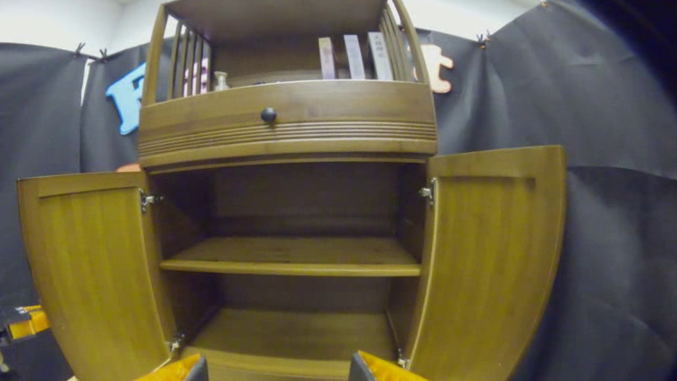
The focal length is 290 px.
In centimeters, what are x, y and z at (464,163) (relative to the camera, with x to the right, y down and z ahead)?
(17.8, -5.1, 37.5)

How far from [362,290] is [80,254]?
31.17 inches

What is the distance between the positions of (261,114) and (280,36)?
633 mm

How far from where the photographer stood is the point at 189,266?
1.596 feet

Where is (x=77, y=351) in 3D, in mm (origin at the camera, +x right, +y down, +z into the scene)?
(-411, 272, 237)

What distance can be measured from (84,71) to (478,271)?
156.5 centimetres

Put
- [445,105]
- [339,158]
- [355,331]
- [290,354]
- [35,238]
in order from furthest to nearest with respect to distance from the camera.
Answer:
1. [445,105]
2. [355,331]
3. [290,354]
4. [339,158]
5. [35,238]

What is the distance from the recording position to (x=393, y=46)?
0.670 m

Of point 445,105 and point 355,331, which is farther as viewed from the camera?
point 445,105

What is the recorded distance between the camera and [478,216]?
0.343m

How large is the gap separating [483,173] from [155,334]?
0.694 meters

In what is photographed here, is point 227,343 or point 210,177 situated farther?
point 210,177

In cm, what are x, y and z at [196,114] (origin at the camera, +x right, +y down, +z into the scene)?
(-25.2, -17.6, 47.3)

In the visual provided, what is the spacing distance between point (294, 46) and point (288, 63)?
8.7 centimetres

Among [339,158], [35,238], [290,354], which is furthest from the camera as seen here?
[290,354]

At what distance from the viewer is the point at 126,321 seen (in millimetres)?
374

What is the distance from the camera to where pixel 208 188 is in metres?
0.810

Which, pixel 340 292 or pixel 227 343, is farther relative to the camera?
pixel 340 292

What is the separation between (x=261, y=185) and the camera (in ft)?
2.776

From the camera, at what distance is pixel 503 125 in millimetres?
1071

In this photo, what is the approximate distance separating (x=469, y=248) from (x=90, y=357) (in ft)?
2.115

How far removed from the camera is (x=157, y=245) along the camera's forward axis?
50.5 centimetres

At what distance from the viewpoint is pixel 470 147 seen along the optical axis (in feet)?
3.502
